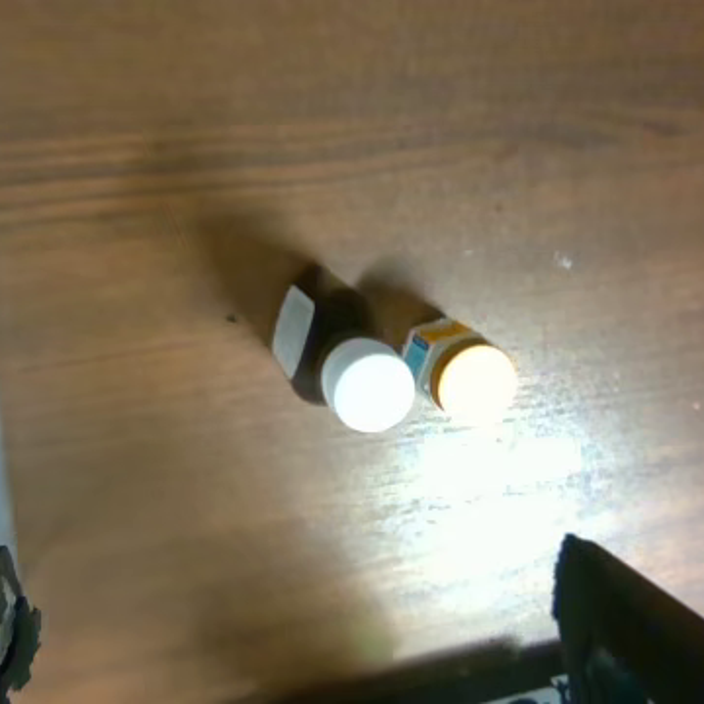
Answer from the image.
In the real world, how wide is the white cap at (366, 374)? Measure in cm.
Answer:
About 2.9 centimeters.
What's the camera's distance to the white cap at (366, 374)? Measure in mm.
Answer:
About 219 millimeters.
